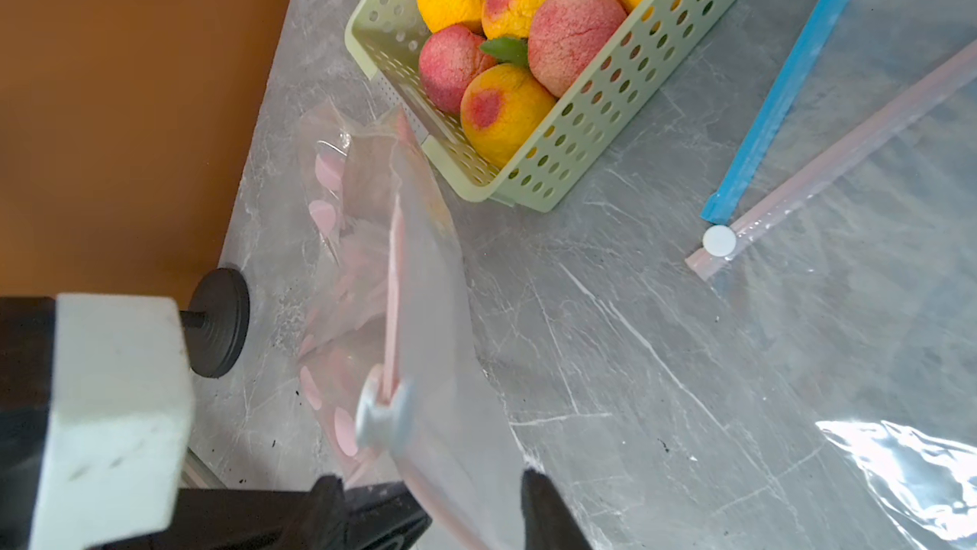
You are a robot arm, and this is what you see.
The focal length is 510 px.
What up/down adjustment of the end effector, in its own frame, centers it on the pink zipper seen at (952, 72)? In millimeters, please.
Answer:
up by 35
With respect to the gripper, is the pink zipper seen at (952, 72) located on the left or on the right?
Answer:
right
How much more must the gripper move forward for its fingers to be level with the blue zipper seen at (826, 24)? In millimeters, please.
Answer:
224
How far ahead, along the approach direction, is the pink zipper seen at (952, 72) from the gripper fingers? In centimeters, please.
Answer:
17.9
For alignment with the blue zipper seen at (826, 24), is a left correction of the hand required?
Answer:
No
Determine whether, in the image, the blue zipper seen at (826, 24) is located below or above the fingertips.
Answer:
Above
